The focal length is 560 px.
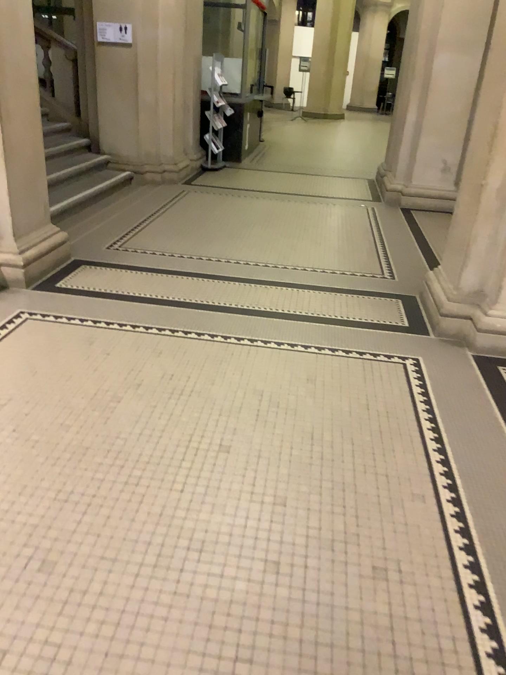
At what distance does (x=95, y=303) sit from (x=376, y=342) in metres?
1.82

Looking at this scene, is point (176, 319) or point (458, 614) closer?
point (458, 614)

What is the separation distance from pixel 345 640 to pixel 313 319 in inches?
89.9

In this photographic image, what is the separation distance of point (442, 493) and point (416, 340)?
1.43 meters

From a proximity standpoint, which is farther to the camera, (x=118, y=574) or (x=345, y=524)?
(x=345, y=524)

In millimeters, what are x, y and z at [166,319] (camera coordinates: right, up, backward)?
(-538, 69, -3492)

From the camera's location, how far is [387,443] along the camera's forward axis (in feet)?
8.07

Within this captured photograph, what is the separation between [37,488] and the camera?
6.77 ft

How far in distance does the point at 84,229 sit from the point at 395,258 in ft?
9.07

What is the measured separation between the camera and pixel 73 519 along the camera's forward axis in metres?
1.93

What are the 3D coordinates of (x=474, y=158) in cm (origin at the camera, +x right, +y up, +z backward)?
(134, 104, -337)

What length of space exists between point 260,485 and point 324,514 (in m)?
0.27

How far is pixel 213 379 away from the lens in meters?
2.86

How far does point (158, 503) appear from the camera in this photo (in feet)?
6.68

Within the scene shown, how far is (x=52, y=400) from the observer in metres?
2.58

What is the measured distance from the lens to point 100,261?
4387 mm

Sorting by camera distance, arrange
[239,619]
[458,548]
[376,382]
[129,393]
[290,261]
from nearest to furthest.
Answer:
[239,619]
[458,548]
[129,393]
[376,382]
[290,261]

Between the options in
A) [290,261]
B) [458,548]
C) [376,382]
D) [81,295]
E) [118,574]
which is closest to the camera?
[118,574]

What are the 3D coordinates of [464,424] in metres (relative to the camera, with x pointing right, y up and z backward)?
(1.00, -0.45, -2.64)

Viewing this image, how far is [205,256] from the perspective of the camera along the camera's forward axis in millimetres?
4680

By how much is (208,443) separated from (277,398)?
19.4 inches

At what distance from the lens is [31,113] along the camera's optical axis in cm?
361

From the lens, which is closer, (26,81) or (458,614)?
(458,614)
